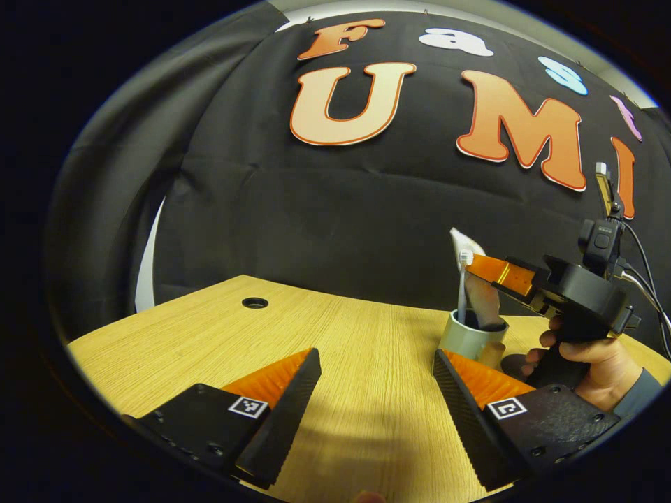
How far is the point at column 532, row 239 from the point at column 461, row 346? I need it in mm.
403
Of the point at column 461, row 346 and the point at column 203, row 246, which lies nearer to the camera?
point at column 461, row 346
i need the depth for the point at column 258, row 392
I need it in mm.
86
How far off is the point at column 306, row 284 from whoever took this picture? I need it in mm.
572
From where this photo was taken, how far away is the point at column 532, row 239? I need it in mm.
379
The point at column 340, row 348 from the point at column 203, row 246, distance? I need it in mm.
488
